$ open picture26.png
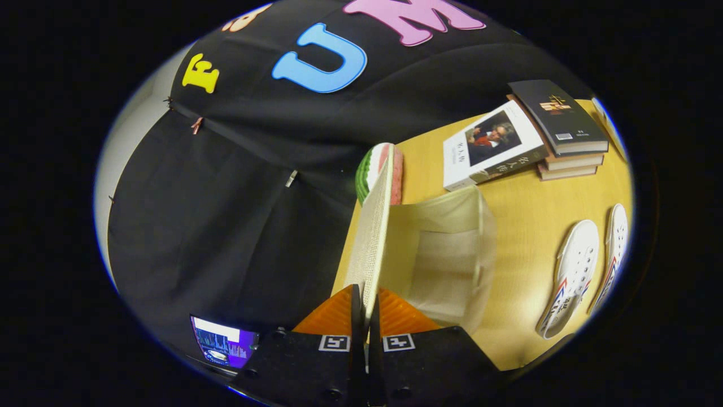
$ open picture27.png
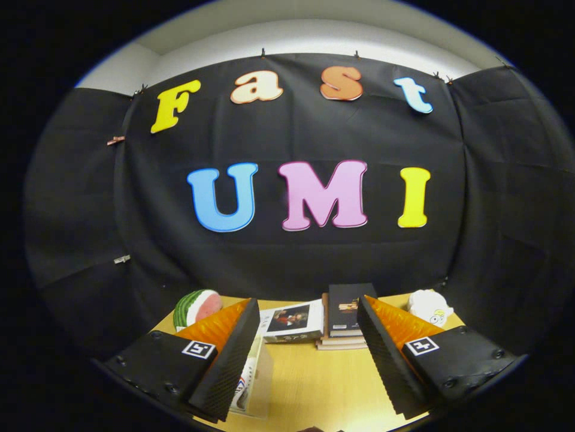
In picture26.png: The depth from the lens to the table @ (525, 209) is 28.0 cm.
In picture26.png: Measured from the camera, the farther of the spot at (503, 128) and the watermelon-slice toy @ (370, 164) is the watermelon-slice toy @ (370, 164).
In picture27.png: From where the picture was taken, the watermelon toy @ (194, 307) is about 58.2 cm away.
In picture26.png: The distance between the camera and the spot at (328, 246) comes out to 107.9 cm.
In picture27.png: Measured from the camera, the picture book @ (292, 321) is 53.7 cm away.
